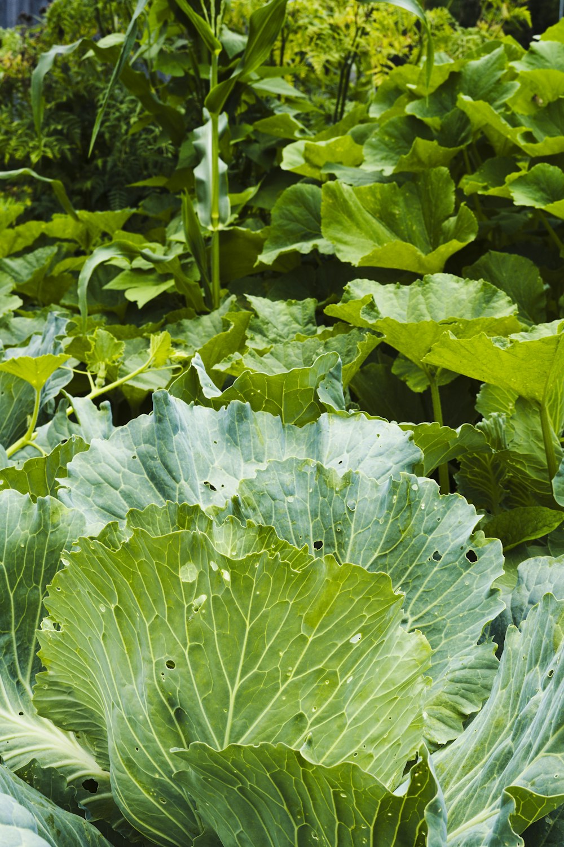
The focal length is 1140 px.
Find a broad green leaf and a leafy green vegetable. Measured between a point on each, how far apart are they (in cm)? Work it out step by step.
Broad green leaf: at (224, 665), depth ≈ 98.3 cm
Leafy green vegetable: at (397, 222), depth ≈ 182.9 cm
Offset in the image plane ≈ 58.1 cm
Depth offset = 182.9 - 98.3 = 84.6 cm
Total distance = √(offset in the image plane² + depth offset²) = √(58.1² + 84.6²) = 102.6 cm
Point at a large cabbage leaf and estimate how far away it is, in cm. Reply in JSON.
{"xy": [216, 455], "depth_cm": 124.1}
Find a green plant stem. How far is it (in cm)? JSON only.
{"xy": [215, 196], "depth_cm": 191.6}
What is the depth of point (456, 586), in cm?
112.6
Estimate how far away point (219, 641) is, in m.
0.98
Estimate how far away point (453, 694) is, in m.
1.11
